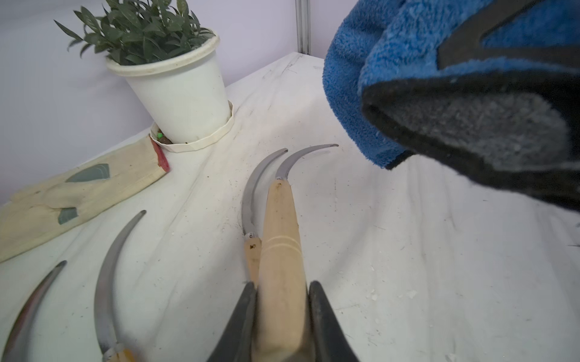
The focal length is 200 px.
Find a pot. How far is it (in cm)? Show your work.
Location: (178, 87)
Opposite edges: (164, 60), (182, 143)
Span in the image = √((182 − 164)² + (143 − 60)²) = 85 px
Actual span ≈ 13.3 cm
Depth = focal length × actual span / span in the image = 200 × 13.3 / 85 = 31.3 cm
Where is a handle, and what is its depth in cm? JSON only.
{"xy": [282, 337], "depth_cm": 6.6}
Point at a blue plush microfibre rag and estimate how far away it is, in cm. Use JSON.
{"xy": [389, 36], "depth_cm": 9.4}
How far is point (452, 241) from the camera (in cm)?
22.5
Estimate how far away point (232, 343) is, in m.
0.06
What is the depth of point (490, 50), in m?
0.08
